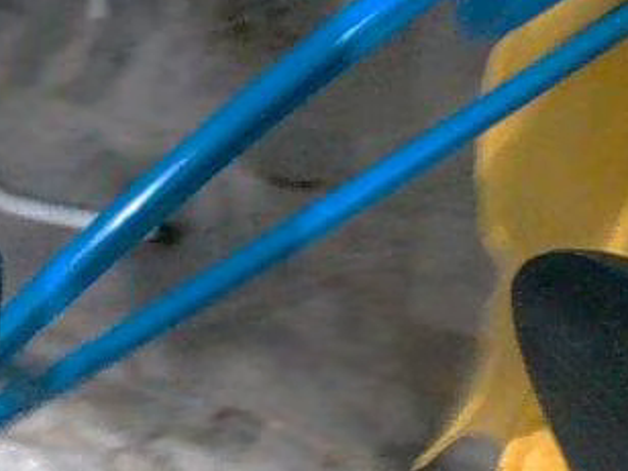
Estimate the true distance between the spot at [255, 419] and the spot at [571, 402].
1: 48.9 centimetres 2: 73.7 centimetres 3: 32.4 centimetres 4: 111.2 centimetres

2: 73.7 centimetres

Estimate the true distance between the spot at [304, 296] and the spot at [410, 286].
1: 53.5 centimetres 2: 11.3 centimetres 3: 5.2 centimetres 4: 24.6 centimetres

2: 11.3 centimetres

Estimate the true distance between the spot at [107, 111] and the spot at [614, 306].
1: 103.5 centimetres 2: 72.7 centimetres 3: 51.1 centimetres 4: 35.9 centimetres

1: 103.5 centimetres

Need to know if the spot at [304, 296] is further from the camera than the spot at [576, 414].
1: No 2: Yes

2: Yes

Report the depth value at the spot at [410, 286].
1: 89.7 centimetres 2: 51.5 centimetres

1: 89.7 centimetres

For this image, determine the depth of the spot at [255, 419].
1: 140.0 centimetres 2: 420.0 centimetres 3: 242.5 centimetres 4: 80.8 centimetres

4: 80.8 centimetres

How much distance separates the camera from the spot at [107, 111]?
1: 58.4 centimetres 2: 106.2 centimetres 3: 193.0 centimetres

2: 106.2 centimetres

